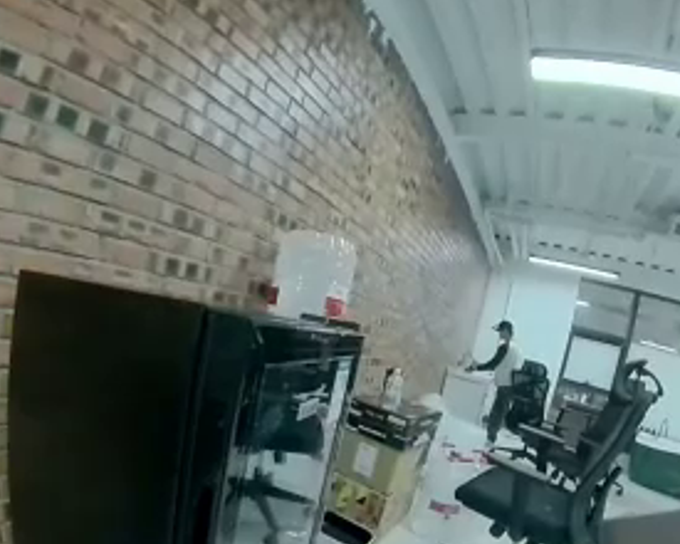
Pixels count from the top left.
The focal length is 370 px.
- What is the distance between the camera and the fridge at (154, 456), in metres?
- Approx. 0.307 m.
